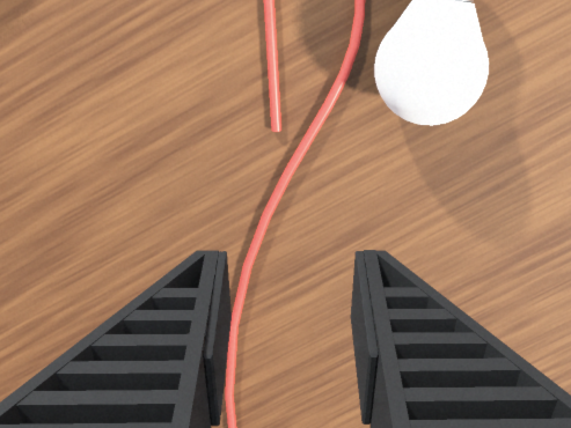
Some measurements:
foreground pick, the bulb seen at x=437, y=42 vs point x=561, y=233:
the bulb seen at x=437, y=42
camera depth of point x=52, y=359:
243 mm
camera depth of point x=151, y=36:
202 mm
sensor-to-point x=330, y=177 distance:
222 mm
